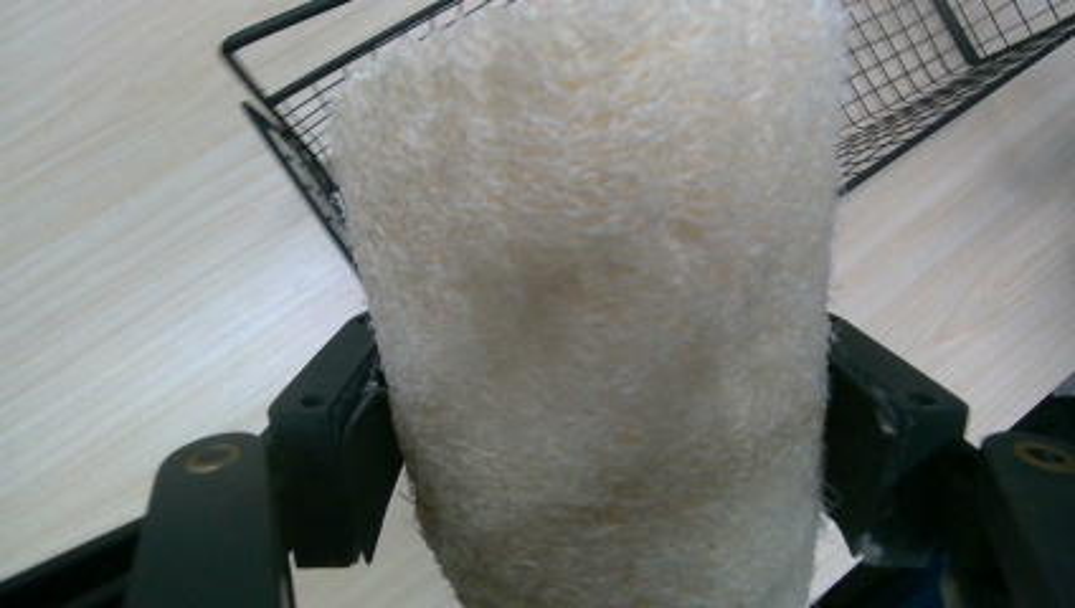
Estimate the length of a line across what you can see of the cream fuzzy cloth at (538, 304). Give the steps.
Physical size ≈ 5.3 cm
Edges: (371, 304), (825, 304)
Apparent size = 825 - 371 = 454 px
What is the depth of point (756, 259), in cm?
5.6
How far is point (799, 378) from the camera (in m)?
0.064
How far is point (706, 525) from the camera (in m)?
0.065
